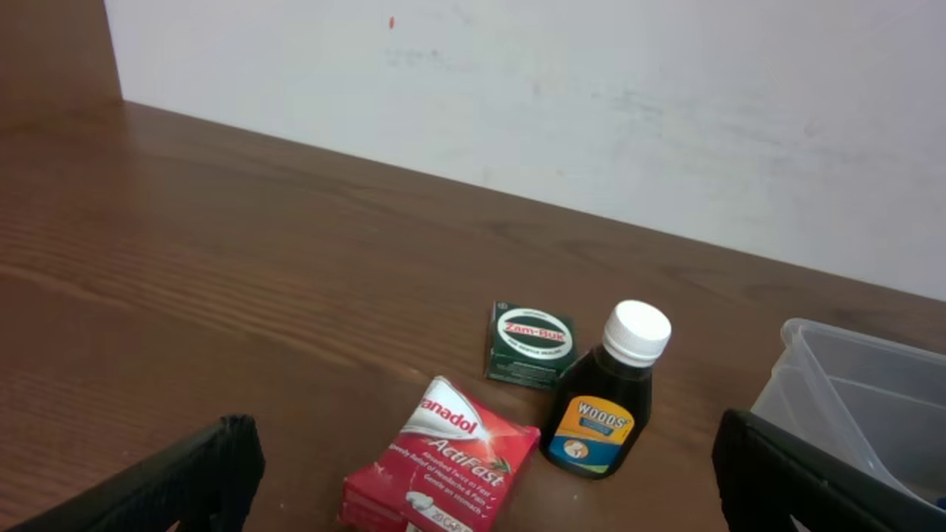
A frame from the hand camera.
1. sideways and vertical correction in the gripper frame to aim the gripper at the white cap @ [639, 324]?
Right 8.0 centimeters; down 5.6 centimeters.
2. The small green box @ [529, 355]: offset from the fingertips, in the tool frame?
Right 3.7 centimeters; down 12.7 centimeters; forward 19.9 centimeters.
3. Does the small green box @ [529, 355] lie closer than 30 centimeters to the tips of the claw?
Yes.
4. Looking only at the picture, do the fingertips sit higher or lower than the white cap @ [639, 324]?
Lower.
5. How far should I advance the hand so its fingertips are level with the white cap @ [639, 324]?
12.8 centimeters.
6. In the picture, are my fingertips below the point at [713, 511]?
No.
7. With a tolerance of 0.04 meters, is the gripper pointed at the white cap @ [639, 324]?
No.
